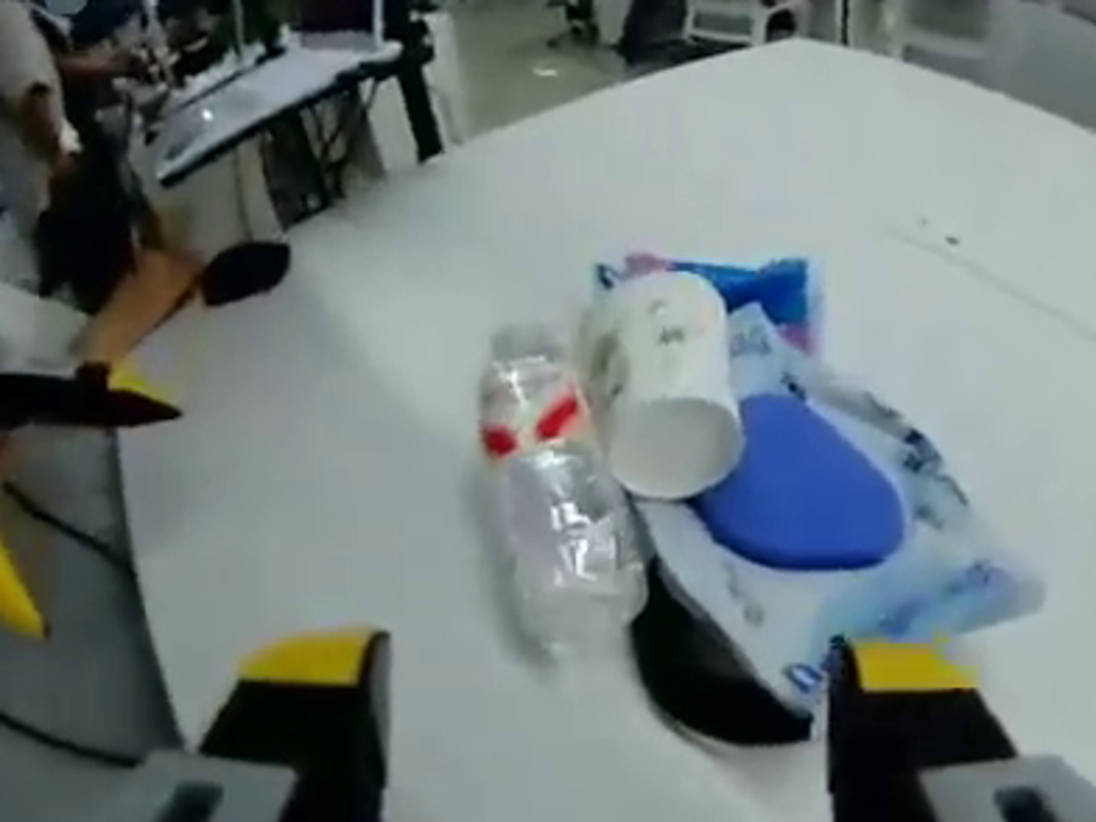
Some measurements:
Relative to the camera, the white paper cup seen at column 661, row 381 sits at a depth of 213 mm.
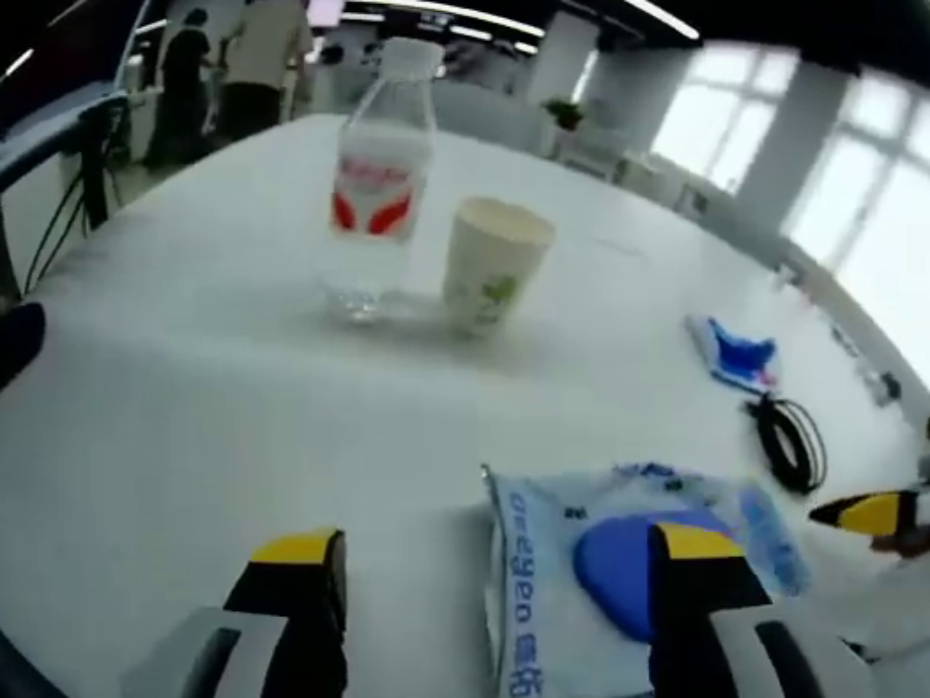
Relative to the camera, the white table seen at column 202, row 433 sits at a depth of 147 mm.
